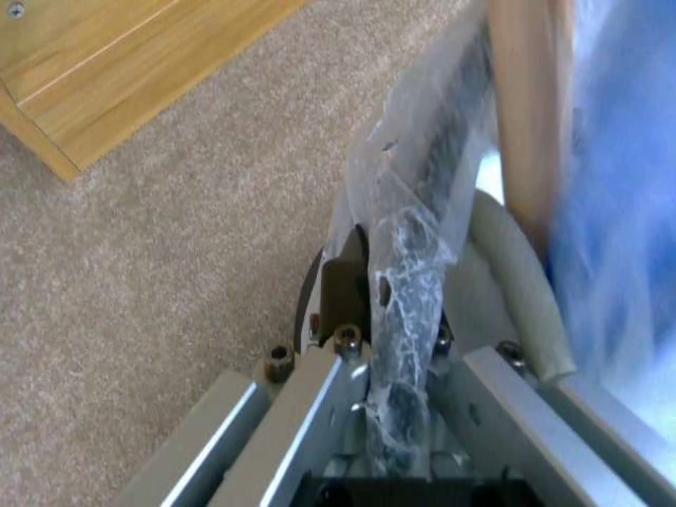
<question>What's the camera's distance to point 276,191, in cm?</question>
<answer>38.4</answer>
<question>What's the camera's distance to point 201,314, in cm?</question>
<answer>34.4</answer>
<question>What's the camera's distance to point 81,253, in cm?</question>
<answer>34.2</answer>
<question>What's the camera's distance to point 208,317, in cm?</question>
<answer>34.4</answer>
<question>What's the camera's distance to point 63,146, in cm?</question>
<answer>33.0</answer>
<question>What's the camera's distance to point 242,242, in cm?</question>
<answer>36.6</answer>
